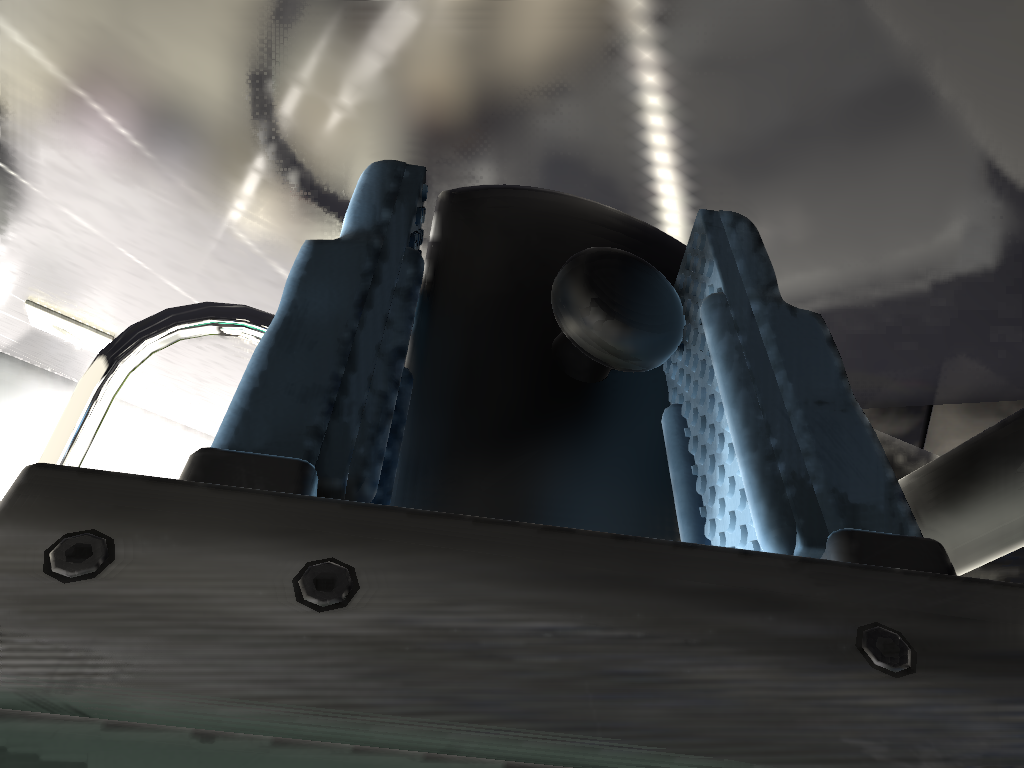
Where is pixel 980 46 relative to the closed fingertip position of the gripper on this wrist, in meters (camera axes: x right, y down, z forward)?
(0.113, -0.063, 0.062)

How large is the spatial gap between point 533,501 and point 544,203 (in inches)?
3.06

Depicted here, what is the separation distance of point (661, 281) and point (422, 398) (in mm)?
46

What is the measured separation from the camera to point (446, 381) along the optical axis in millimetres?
141

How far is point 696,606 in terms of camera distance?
65 mm

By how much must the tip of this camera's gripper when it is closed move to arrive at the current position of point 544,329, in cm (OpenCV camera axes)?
(-0.1, 1.3, 0.2)

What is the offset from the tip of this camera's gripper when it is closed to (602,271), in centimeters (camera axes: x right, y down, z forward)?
(0.8, 0.5, -1.3)

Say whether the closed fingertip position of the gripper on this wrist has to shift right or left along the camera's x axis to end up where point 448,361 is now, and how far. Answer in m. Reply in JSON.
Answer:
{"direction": "left", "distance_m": 0.018}

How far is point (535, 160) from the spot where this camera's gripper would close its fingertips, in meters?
0.201

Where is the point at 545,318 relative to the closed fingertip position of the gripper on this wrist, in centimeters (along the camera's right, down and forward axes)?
(-0.1, 1.1, 0.4)

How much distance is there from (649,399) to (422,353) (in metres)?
0.042

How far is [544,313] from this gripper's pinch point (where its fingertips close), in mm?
11

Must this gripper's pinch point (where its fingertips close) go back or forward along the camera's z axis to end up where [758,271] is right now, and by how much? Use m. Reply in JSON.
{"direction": "back", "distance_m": 0.023}

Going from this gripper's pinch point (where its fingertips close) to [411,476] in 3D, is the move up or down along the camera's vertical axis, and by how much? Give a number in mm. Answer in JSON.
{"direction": "down", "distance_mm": 38}

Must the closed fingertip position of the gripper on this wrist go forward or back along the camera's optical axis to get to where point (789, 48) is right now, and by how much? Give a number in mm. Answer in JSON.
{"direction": "forward", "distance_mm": 85}

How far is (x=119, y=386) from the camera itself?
51.5 cm

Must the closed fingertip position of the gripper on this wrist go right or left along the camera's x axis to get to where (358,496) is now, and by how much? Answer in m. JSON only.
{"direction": "left", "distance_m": 0.023}

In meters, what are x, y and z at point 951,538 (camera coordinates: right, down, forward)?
(0.092, 0.032, 0.174)

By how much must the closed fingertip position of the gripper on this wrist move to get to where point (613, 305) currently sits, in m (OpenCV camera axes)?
(0.009, 0.011, -0.017)

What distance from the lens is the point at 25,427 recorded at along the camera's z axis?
2.083m
